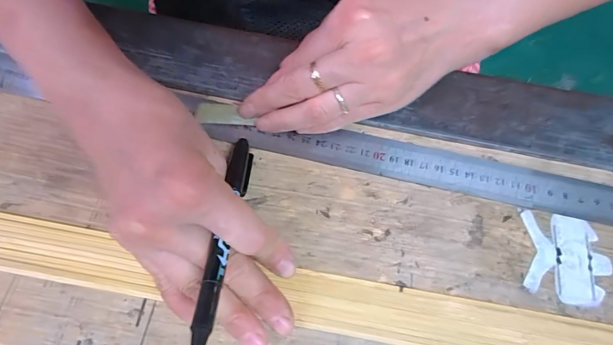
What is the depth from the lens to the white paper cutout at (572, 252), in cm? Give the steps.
Edge pixels: (566, 216), (566, 304)
Actual size parallel to the image plane ~ 5.3 cm
Apparent size = 304 - 216 = 88 px
Focal length ~ 360 px
Distance from the camera = focal length * actual size / apparent size = 360 * 5.3 / 88 = 21.7 cm
